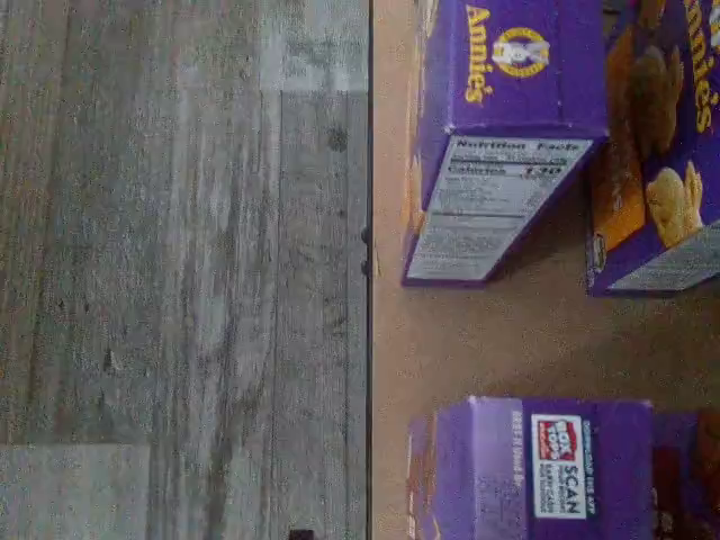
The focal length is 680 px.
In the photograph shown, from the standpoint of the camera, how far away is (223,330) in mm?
447

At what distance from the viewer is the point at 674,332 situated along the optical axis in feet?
1.260

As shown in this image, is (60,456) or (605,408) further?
(60,456)

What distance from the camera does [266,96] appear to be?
48.8 cm

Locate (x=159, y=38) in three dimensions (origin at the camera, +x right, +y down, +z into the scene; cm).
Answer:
(-15.3, -17.7, 49.6)

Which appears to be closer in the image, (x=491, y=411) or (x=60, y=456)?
(x=491, y=411)

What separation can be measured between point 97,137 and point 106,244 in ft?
0.258

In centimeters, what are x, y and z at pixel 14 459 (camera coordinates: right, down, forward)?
(-22.1, 11.0, 42.4)

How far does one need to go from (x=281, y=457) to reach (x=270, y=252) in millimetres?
135

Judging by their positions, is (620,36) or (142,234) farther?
(142,234)

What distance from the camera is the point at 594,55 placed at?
19.7 cm

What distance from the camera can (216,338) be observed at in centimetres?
44.6

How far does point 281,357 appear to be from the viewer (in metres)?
0.444

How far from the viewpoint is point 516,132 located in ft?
0.635

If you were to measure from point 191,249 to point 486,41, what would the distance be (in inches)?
12.11

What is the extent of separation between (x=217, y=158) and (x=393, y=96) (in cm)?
13.7

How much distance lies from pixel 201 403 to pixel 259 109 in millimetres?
209

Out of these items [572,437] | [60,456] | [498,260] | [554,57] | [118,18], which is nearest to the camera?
[572,437]

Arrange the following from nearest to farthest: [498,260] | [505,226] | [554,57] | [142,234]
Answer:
[554,57], [505,226], [498,260], [142,234]

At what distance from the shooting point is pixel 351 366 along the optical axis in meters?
0.444

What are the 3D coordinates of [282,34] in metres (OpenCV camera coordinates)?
(-0.064, -0.182, 0.500)

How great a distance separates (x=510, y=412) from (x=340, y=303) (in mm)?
288

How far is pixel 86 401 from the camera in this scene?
1.422 feet
